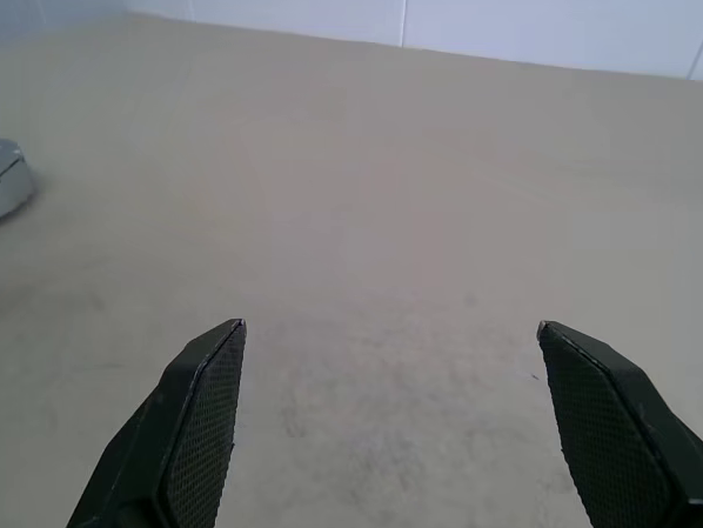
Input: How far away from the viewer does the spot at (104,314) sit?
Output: 22.3 cm
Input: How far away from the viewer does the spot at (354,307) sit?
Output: 22.8 cm
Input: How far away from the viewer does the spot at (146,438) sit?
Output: 6.7 cm
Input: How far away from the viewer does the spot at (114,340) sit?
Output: 21.1 cm
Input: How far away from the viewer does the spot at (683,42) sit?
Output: 50.4 cm
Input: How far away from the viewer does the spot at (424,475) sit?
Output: 16.8 cm
